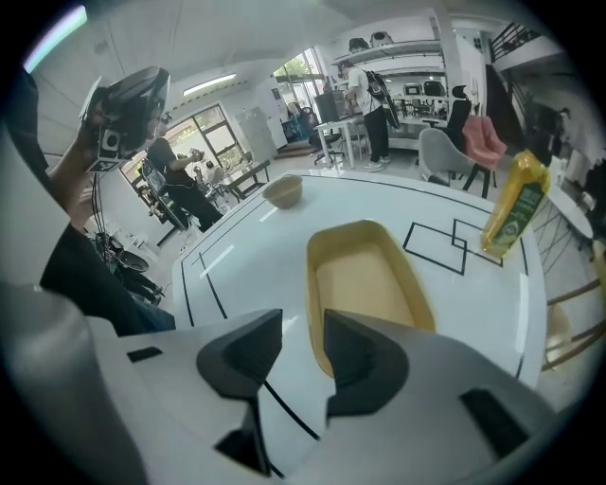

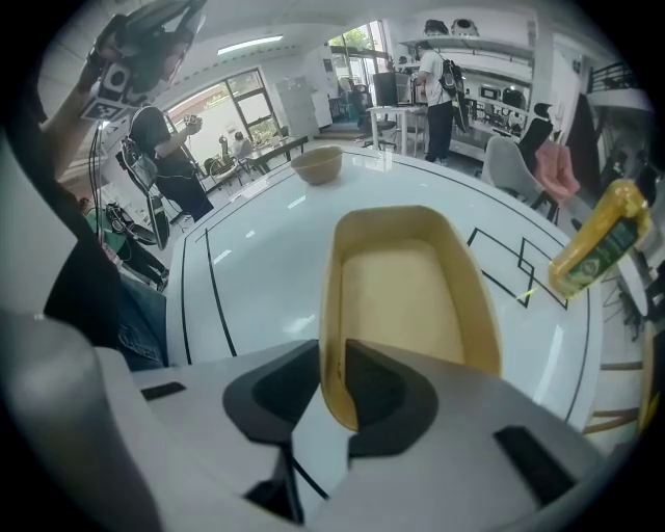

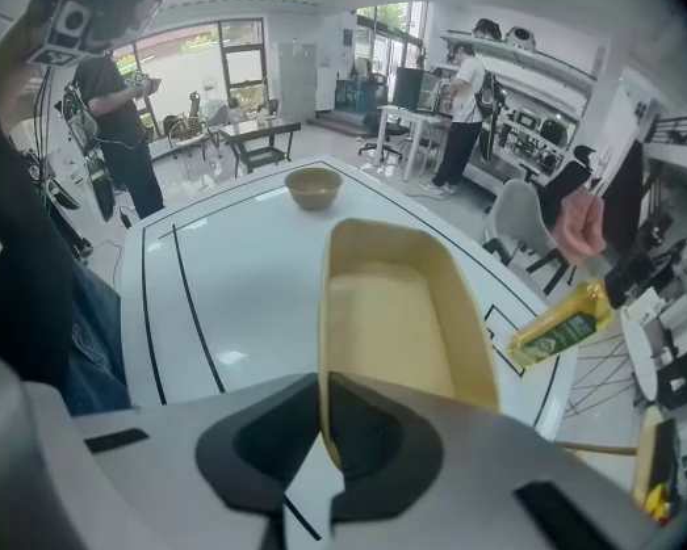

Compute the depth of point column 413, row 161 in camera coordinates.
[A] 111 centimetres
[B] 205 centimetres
B
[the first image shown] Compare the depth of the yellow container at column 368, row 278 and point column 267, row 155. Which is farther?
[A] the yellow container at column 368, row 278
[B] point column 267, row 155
B
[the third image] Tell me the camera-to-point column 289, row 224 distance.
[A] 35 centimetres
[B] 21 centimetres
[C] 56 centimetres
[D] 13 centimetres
A
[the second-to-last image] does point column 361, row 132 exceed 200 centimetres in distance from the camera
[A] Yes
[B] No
A
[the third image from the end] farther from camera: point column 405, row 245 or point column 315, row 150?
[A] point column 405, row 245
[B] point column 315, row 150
B
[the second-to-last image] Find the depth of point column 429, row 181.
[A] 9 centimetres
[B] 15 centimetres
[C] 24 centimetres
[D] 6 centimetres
C
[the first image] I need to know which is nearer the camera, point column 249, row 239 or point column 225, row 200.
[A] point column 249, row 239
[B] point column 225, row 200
A
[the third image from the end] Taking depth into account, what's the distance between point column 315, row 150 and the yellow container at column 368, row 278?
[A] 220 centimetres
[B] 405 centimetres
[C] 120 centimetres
B
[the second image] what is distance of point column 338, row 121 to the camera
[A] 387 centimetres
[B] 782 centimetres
A
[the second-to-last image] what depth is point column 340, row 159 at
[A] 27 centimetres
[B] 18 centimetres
A
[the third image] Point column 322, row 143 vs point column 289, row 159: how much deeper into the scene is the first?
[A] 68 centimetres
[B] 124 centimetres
B
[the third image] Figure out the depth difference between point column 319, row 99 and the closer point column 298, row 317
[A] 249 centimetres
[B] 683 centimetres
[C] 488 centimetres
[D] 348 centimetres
D
